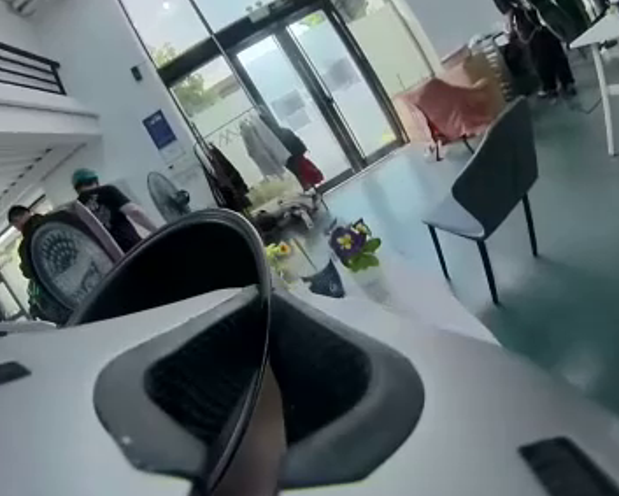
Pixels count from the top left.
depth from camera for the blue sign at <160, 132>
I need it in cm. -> 278.1 cm, roughly.
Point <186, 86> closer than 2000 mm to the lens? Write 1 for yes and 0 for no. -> 0
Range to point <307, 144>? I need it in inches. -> It's roughly 135.8 in from the lens.
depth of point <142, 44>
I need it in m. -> About 2.438 m from the camera.
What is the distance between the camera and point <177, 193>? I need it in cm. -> Roughly 252.3 cm.
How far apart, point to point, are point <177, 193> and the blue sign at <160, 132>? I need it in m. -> Around 1.038 m, point to point.
